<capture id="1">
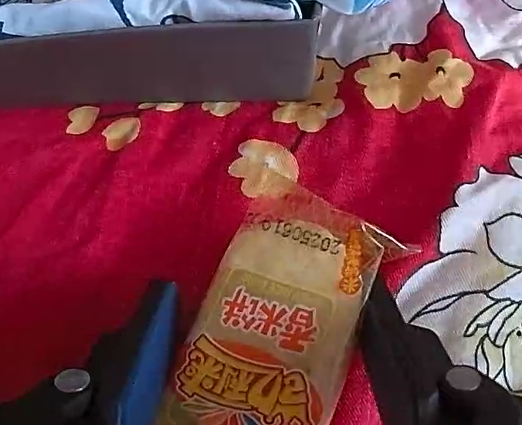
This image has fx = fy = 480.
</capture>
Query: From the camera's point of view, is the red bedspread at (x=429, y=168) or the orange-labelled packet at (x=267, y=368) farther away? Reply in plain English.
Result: The red bedspread is farther.
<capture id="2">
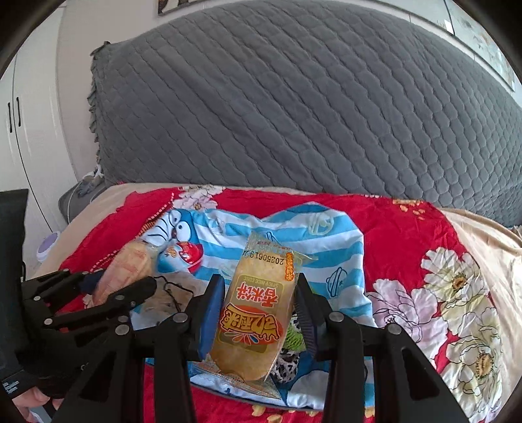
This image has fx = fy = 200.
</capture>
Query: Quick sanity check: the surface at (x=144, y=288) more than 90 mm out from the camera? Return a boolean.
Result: True
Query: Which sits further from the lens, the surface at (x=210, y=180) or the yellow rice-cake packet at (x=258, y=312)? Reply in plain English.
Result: The surface at (x=210, y=180), I'd say.
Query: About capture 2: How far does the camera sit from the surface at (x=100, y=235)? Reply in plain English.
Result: 331 mm from the camera.
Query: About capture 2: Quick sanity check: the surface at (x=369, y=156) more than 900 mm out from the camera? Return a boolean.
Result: False
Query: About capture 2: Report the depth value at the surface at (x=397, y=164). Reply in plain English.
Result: Around 402 mm.
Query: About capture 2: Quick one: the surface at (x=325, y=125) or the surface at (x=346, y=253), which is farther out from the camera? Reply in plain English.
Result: The surface at (x=325, y=125) is further.
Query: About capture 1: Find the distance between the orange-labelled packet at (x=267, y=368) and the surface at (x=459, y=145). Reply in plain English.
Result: It's about 92 mm.
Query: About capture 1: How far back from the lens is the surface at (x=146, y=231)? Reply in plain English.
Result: The surface at (x=146, y=231) sits about 145 mm away.
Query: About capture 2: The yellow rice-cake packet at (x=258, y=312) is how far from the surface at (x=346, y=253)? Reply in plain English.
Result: The distance is about 180 mm.
